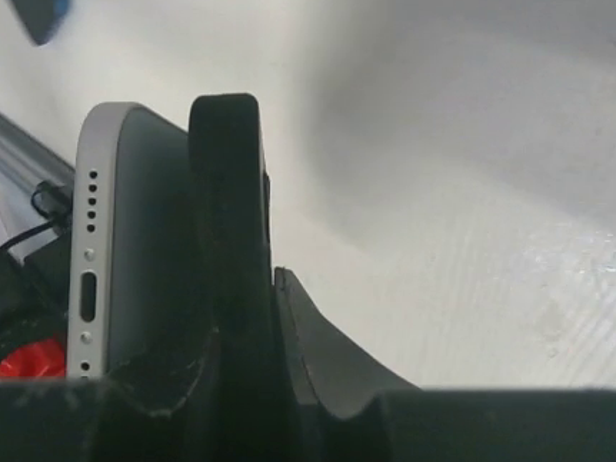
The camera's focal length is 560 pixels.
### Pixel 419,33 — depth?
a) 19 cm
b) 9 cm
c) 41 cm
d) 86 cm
a) 19 cm

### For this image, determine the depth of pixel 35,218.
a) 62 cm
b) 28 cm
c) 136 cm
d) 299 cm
a) 62 cm

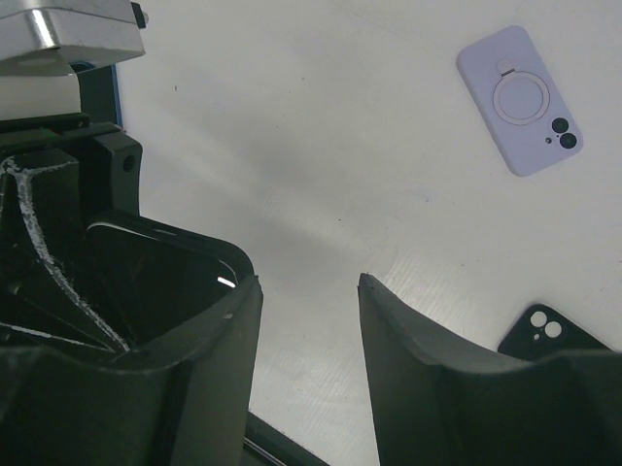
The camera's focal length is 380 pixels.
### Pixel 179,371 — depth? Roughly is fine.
6 cm

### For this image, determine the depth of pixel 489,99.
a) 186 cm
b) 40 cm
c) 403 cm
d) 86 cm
b) 40 cm

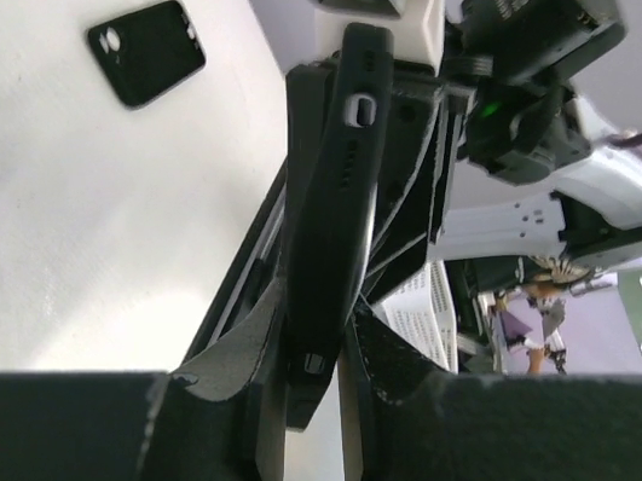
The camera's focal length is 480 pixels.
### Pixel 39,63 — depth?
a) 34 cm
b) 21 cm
a) 34 cm

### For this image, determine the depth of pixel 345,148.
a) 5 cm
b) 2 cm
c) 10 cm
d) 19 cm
c) 10 cm

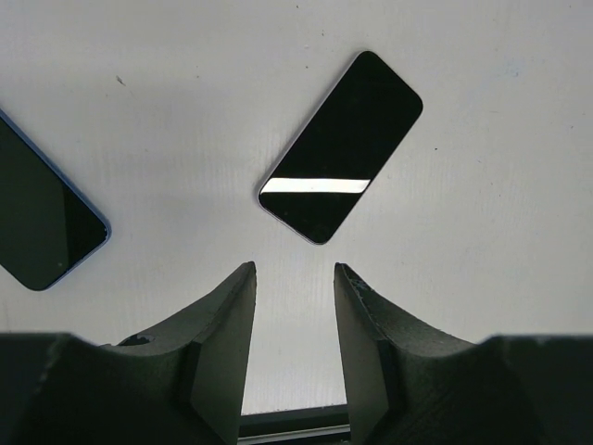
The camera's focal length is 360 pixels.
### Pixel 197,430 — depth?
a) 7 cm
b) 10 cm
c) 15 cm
a) 7 cm

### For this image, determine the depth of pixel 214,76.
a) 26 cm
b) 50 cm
a) 26 cm

